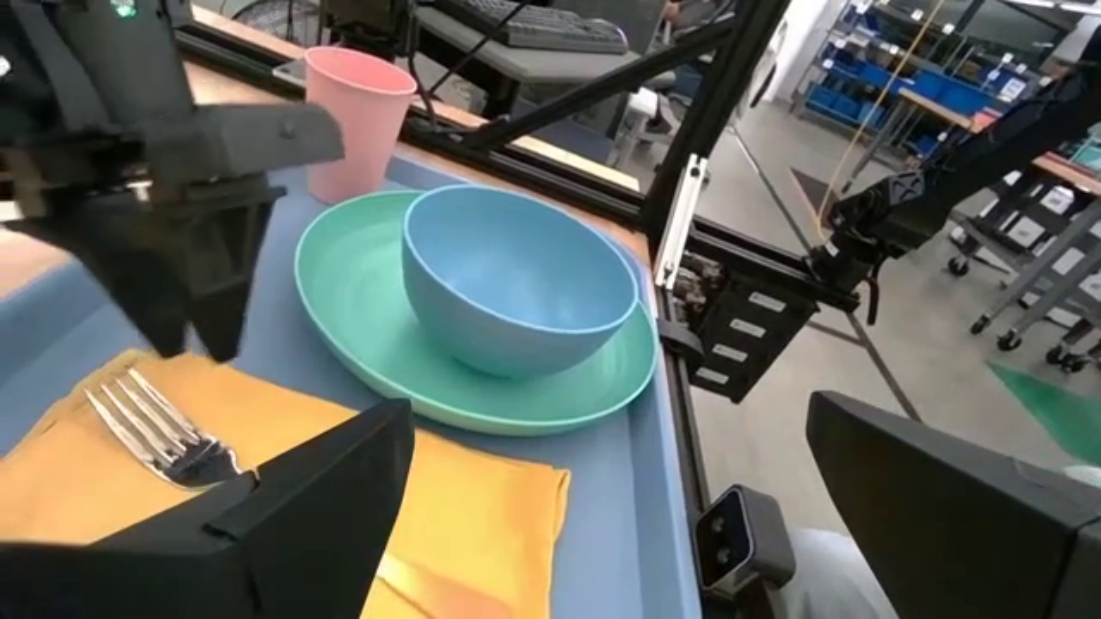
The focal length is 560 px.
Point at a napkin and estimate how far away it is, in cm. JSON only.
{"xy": [484, 504], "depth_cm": 28.4}
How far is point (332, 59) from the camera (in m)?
0.45
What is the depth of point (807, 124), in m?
5.90
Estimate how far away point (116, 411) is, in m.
0.25
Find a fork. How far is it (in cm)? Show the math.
Location: (184, 456)
Edges: (138, 459), (178, 411)
Apparent span = √((178 − 138)² + (459 − 411)²) = 62 px
Physical span ≈ 2.6 cm
Depth = focal length × physical span / apparent span = 560 × 2.6 / 62 = 23.5 cm
